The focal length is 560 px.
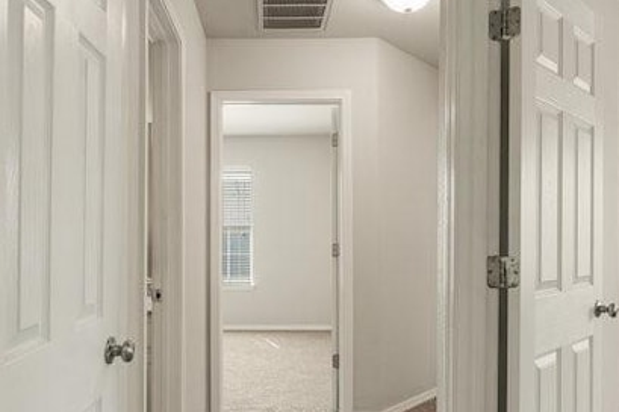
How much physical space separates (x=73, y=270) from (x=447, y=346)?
1.09m

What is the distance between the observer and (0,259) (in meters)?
0.78

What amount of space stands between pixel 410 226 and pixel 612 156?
5.12 feet

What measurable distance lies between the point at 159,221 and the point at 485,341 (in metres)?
1.43

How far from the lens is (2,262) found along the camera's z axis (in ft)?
2.56

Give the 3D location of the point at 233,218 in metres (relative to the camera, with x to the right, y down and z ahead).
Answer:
(-1.01, 0.18, 7.36)

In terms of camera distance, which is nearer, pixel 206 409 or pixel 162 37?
pixel 162 37

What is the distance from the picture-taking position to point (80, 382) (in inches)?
43.0

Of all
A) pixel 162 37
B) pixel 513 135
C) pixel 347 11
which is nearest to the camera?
pixel 513 135

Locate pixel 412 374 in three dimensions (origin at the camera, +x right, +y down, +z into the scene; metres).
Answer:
(0.70, 1.15, 3.81)

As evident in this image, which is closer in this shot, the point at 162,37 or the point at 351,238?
the point at 162,37

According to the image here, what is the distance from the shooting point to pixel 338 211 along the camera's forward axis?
145 inches

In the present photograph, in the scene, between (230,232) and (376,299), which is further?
(230,232)

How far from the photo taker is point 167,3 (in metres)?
2.13

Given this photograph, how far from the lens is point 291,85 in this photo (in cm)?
360

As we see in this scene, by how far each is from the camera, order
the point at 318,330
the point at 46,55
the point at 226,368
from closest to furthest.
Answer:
the point at 46,55
the point at 226,368
the point at 318,330

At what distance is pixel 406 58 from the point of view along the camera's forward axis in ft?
12.9

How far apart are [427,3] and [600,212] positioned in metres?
1.62

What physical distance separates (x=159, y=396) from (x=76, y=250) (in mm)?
1428

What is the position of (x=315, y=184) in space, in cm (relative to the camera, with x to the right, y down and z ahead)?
(7, -28, 738)

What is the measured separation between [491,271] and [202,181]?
203cm

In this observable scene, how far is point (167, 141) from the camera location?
2.46 meters

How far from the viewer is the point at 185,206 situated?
2593 mm
